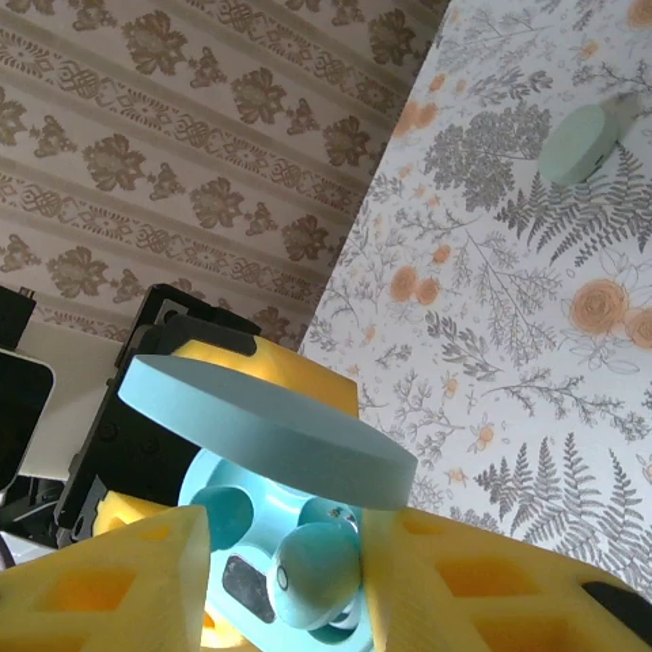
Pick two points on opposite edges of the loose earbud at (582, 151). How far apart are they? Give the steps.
Real size ~ 4.4 cm
Edges: (558, 126), (598, 167)
Apparent size = sqrt((598 - 558)**2 + (167 - 126)**2) = 57 px
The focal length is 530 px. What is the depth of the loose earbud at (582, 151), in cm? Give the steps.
Depth = focal length * real size / apparent size = 530 * 4.4 / 57 = 40.9 cm
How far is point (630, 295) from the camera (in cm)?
35.8
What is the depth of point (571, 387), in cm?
37.8
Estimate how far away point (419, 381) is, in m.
0.511
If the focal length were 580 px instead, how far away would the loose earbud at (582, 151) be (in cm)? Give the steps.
Depth = focal length * real size / apparent size = 580 * 4.4 / 57 = 44.8 cm
